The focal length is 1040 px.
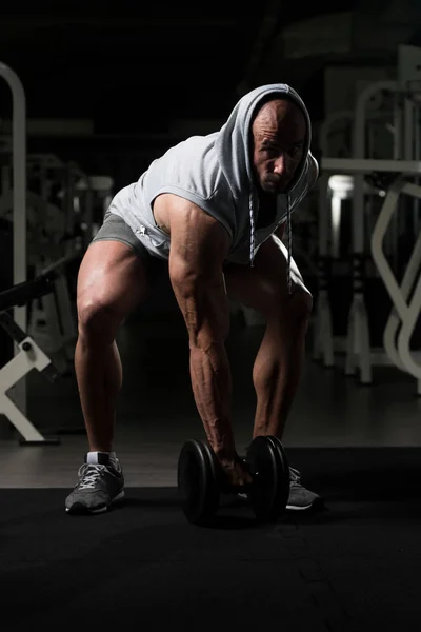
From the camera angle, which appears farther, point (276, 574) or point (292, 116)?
point (292, 116)

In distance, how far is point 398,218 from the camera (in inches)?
275

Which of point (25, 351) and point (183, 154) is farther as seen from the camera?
point (25, 351)

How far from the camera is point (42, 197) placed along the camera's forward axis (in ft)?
22.0

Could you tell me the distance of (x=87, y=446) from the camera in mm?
3438

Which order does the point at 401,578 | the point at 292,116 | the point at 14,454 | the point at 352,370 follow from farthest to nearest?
the point at 352,370 > the point at 14,454 > the point at 292,116 > the point at 401,578

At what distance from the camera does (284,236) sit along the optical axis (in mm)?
2652

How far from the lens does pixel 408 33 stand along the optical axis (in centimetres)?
967

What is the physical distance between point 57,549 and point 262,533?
437 millimetres

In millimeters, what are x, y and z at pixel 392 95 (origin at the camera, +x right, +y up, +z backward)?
(1050, 1275, -6023)

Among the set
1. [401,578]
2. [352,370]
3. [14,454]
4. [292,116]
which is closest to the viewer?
[401,578]

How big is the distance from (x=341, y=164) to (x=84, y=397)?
2.27m

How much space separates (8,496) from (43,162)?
15.9 ft

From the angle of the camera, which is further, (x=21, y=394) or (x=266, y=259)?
(x=21, y=394)

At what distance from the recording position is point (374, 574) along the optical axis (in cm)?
190

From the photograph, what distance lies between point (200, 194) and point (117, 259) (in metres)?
0.32

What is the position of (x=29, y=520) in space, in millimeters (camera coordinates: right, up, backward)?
(-401, -455, -2316)

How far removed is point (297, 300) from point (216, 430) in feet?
1.31

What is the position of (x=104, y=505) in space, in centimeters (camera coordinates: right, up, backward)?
(-25, -44, -243)

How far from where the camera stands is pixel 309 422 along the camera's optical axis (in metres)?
3.90

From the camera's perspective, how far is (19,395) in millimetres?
3648

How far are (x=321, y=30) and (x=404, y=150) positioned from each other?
462 centimetres

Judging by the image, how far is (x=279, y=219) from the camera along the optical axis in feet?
7.83
